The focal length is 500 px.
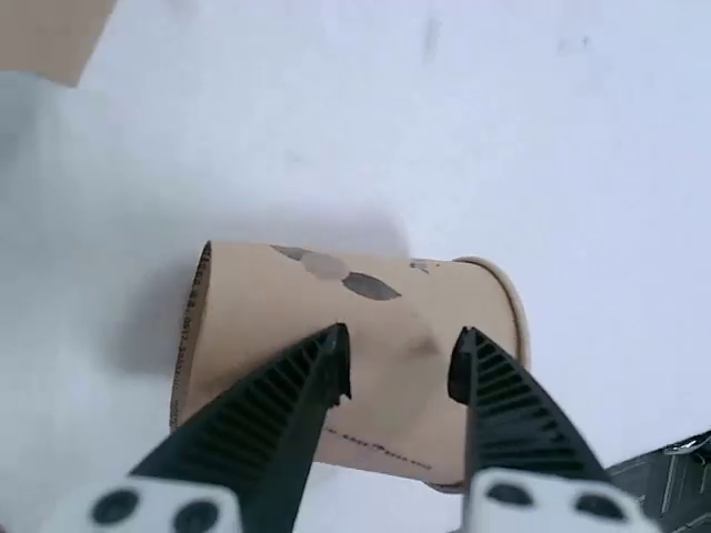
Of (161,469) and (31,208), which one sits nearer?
(161,469)

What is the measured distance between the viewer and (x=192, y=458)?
87mm

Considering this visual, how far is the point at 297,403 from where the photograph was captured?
0.102 metres

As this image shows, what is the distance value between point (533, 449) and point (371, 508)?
18.1 centimetres

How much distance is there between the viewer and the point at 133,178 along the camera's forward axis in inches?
6.53

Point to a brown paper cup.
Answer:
(334, 291)

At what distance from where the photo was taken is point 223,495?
0.251 ft

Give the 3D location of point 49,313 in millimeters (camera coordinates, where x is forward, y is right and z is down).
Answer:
(165, -104, 15)

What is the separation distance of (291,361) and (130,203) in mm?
92

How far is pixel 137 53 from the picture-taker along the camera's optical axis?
0.157 m

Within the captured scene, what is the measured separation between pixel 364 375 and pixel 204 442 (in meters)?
0.061

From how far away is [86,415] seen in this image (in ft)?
0.587

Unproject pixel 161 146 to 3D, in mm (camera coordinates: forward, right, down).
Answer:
(167, -68, -40)

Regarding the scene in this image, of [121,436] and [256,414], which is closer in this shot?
[256,414]

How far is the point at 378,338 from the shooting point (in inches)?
5.72

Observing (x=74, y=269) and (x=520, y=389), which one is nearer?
(x=520, y=389)

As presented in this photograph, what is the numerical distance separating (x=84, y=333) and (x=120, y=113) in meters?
0.075

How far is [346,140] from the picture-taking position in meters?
0.192
